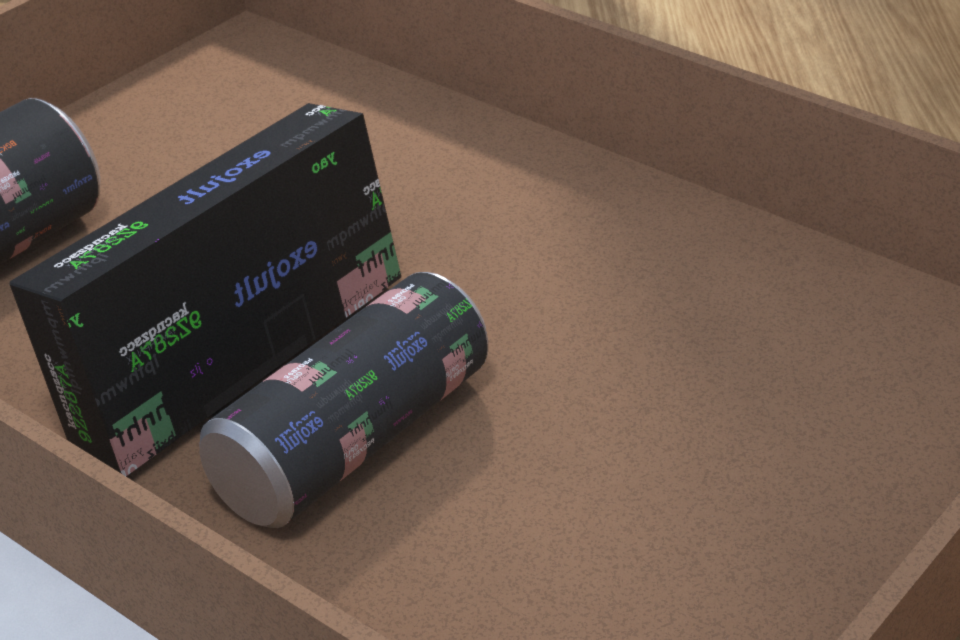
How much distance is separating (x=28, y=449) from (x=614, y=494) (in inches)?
9.46

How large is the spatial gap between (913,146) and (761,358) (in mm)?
125

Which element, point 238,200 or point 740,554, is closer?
point 740,554

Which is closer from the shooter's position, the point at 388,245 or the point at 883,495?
the point at 883,495

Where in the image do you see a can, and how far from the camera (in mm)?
[342, 399], 699 mm

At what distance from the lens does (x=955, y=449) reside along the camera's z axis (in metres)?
0.732

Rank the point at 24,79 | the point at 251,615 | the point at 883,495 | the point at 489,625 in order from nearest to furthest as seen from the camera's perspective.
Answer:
the point at 251,615 < the point at 489,625 < the point at 883,495 < the point at 24,79

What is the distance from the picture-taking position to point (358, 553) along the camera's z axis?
2.276 ft

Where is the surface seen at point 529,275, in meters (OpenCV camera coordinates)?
(0.025, -0.022, 0.842)

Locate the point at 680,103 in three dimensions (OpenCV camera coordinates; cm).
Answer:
(10.4, -11.2, 88.1)

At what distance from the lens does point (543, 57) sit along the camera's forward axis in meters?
0.928

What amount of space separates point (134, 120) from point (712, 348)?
1.241ft

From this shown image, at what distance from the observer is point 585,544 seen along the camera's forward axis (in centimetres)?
69.4

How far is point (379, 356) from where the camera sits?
2.349ft

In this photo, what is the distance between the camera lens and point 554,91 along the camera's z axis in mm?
936

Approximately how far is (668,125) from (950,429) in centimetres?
23.9

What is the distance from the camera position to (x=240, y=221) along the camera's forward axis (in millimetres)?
744

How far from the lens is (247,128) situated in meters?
0.962
